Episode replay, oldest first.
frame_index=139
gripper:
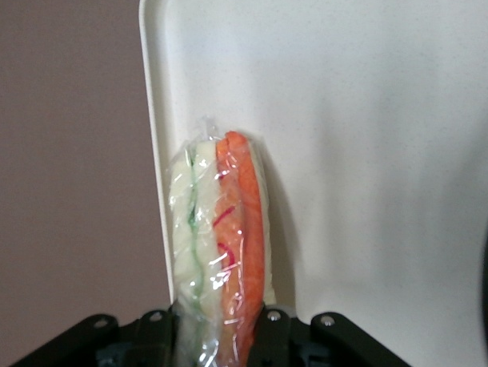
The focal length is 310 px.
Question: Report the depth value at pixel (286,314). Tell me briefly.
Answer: About 0.109 m.

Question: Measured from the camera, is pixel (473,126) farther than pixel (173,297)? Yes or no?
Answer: Yes.

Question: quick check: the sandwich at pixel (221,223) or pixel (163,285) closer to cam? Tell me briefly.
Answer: The sandwich at pixel (221,223).

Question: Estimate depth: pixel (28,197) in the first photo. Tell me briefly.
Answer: Looks like 0.236 m.

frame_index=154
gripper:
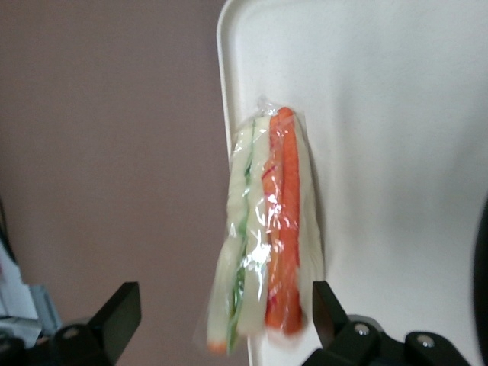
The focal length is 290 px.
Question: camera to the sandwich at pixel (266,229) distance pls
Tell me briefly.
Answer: About 0.178 m.

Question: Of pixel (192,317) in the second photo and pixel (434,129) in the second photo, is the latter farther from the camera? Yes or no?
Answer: No.

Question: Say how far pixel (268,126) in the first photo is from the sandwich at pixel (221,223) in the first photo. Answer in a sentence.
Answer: The distance is about 0.066 m.

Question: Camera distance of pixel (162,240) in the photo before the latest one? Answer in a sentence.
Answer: I'd say 0.210 m.

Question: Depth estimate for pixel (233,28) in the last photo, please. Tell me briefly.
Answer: Maybe 0.208 m.

